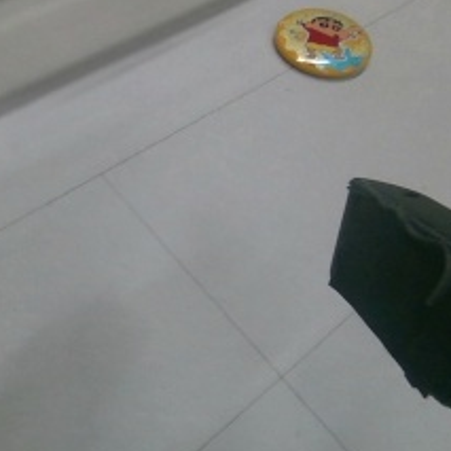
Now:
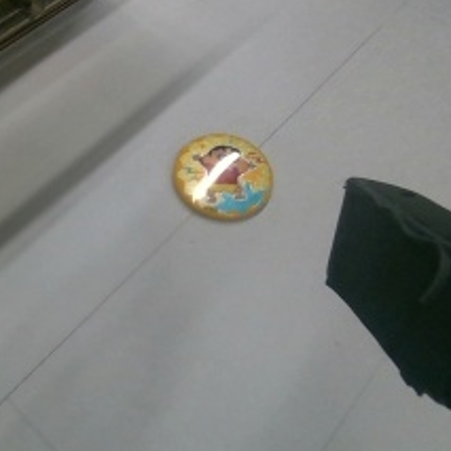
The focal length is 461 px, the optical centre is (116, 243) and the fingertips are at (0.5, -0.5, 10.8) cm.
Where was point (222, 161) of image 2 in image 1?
[324, 28]
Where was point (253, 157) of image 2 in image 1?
[354, 30]
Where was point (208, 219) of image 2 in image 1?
[305, 74]
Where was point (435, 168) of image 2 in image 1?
out of view
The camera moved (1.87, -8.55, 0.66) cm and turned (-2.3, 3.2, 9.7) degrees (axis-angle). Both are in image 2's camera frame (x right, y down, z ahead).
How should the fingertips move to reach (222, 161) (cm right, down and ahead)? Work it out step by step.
Same point in image 1: (324, 28)
Lens distortion: small
With the camera's turn undone = (324, 28) rotated by (2.3, -3.2, -9.7) degrees = (258, -20)
Disparity in y = -20 − 161 = -181 px
Pixels from centre = -20 − 243 = -263 px
Depth = (focal length × move down − pixels from centre × move ahead) / disparity = (461 × (-8.55) − (-263) × 0.66) / (-181) = (-3941.55 − (-173.58)) / (-181) = -3767.97 / (-181) = 20.8 cm
Right of the camera = (x − centre x) × depth / focal length = (222 − 116) × 20.8 / 461 = 4.8 cm
Down from the camera = (y − centre y) × depth / focal length = (161 − 243) × 20.8 / 461 = -3.7 cm
From the fingertips = (right, down, depth) − fingertips = (4.8, -3.7, 20.8) − (0.5, -0.5, 10.8) = (4.3, -3.2, 10.0) cm
Would closing now pinch that exact spot? no
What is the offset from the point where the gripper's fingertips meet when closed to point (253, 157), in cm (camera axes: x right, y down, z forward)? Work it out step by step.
Same point in image 1: (354, 30)
Lens distortion: small
With the camera's turn undone = (354, 30) rotated by (2.3, -3.2, -9.7) degrees = (287, -22)
Disparity in y = -22 − 157 = -179 px
Pixels from centre = -22 − 243 = -265 px
Depth = (focal length × move down − pixels from centre × move ahead) / disparity = (461 × (-8.55) − (-265) × 0.66) / (-179) = (-3941.55 − (-174.9)) / (-179) = -3766.65 / (-179) = 21.0 cm
Right of the camera = (x − centre x) × depth / focal length = (253 − 116) × 21.0 / 461 = 6.2 cm
Down from the camera = (y − centre y) × depth / focal length = (157 − 243) × 21.0 / 461 = -3.9 cm
From the fingertips = (right, down, depth) − fingertips = (6.2, -3.9, 21.0) − (0.5, -0.5, 10.8) = (5.7, -3.4, 10.2) cm
Would closing now pinch that exact spot? no
